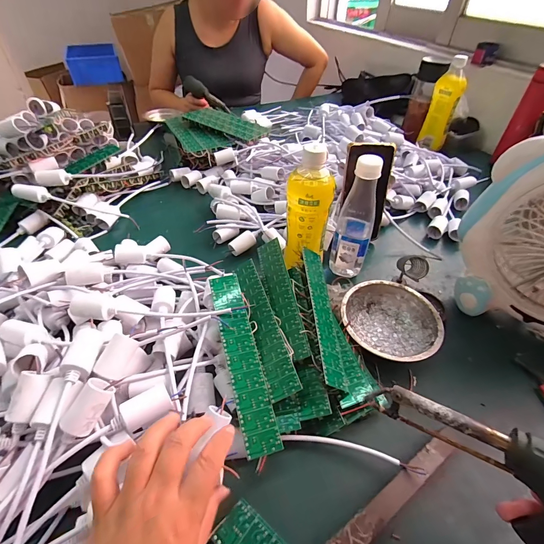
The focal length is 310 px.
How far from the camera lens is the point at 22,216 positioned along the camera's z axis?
594 mm

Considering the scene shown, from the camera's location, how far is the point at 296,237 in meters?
0.466

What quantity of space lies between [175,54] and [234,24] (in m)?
0.225

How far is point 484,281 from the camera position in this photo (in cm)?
43.0

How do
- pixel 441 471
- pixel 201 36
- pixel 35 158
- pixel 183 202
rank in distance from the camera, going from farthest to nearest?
pixel 201 36 > pixel 183 202 > pixel 35 158 > pixel 441 471

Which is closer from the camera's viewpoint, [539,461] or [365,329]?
[539,461]

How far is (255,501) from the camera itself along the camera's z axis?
1.001 ft

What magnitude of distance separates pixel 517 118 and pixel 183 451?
974 mm

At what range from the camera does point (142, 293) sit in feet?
1.469

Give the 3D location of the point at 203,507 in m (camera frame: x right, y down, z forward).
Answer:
(-0.048, 0.168, 0.223)

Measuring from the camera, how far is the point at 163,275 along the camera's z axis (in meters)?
0.463

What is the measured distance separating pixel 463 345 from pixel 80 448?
0.466 m

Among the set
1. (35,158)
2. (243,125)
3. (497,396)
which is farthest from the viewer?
(243,125)

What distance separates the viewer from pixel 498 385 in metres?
0.399

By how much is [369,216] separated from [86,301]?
1.267 feet

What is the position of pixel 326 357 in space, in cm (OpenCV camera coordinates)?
(5.9, 9.3, 34.1)

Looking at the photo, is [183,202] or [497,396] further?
[183,202]

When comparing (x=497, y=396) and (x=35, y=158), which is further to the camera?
(x=35, y=158)

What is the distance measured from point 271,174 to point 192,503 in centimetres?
56.4

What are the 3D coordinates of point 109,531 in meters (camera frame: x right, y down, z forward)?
(-0.109, 0.174, 0.209)

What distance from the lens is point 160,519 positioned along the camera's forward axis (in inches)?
8.21

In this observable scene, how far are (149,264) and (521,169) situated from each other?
1.699ft

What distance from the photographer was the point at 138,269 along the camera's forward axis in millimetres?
491
